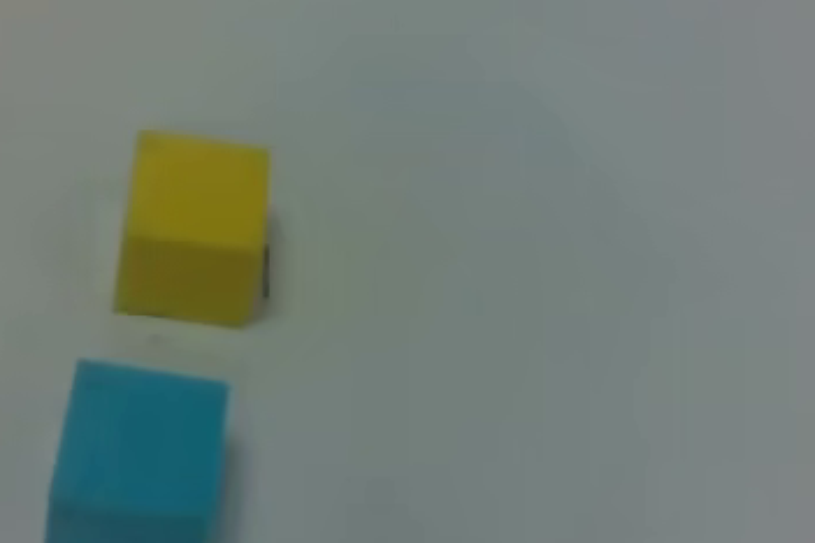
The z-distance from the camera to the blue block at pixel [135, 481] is 35 centimeters.
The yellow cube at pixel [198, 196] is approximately 4 centimeters in width.
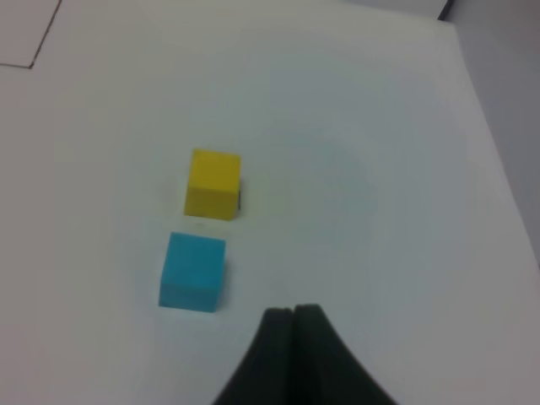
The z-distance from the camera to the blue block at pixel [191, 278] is 35 centimeters.
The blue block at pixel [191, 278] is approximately 4 centimeters in width.
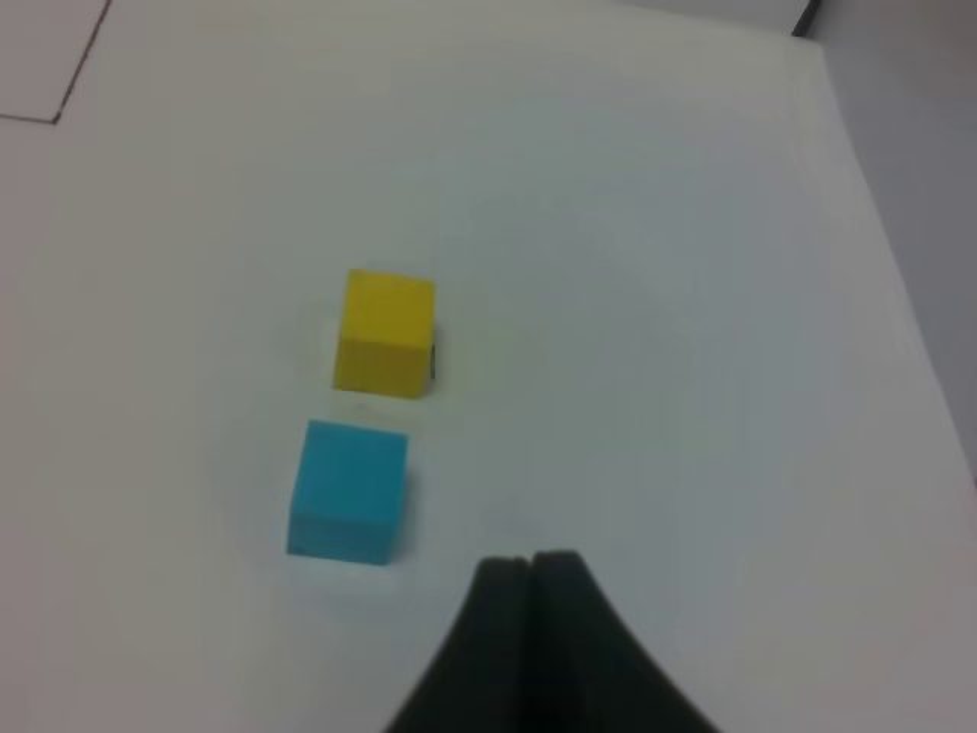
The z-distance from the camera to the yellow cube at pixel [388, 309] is 40 centimeters.
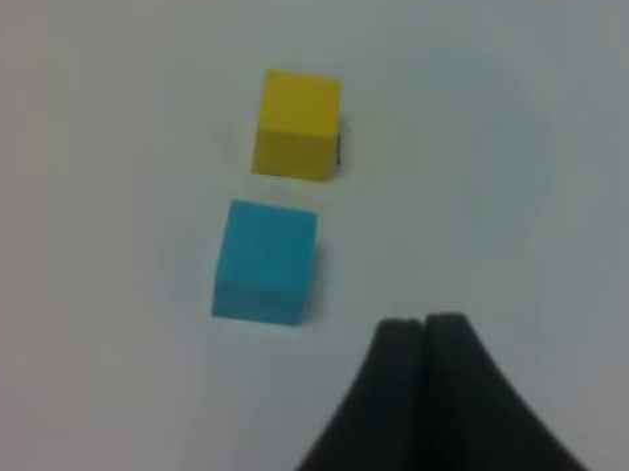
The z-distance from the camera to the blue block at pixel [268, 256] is 35 centimeters.
